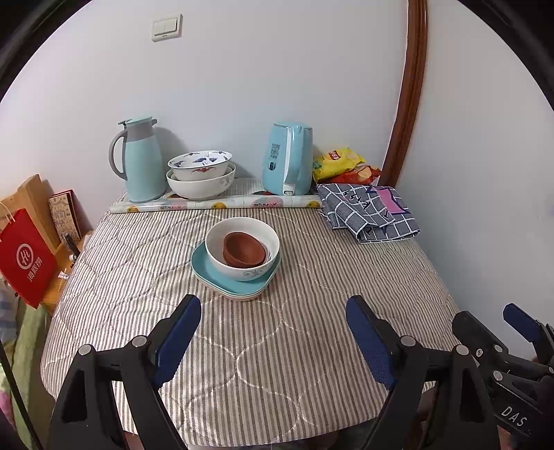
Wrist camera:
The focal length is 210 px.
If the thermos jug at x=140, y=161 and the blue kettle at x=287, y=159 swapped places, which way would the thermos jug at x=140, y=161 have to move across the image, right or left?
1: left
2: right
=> 2
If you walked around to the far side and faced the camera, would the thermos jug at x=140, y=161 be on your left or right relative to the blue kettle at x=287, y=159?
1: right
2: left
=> 1
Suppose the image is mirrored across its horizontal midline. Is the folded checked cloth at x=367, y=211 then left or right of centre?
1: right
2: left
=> 1
